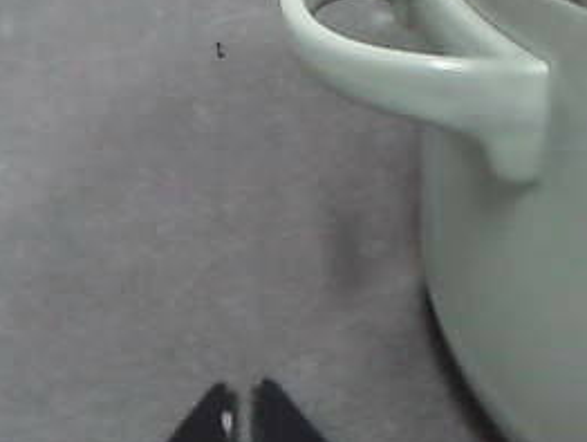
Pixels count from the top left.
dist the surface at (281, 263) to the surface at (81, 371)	2.9 inches
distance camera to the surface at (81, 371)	12.1 inches
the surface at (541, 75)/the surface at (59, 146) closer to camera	the surface at (541, 75)
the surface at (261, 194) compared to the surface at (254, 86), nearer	the surface at (261, 194)
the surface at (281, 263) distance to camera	13.4 inches
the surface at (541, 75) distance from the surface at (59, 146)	11.0 inches
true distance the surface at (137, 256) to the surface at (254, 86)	4.8 inches
